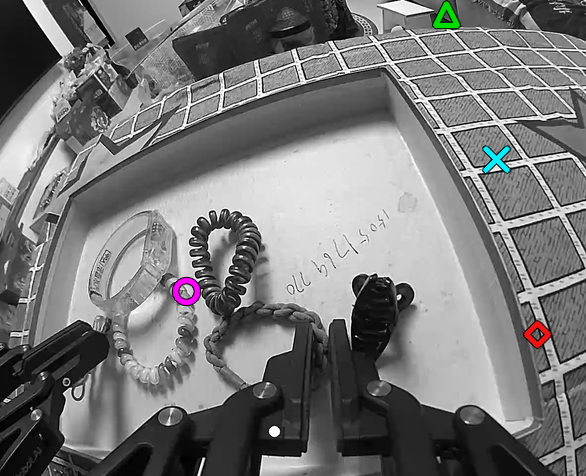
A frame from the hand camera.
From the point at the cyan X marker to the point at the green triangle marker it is 153.4 cm.
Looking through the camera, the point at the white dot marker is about 6.5 cm away.
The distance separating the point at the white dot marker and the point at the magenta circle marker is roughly 11.0 cm.
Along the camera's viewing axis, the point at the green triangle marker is 106.2 cm out.
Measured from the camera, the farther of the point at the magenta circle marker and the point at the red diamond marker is the point at the magenta circle marker.
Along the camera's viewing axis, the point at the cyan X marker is 15.1 cm out.
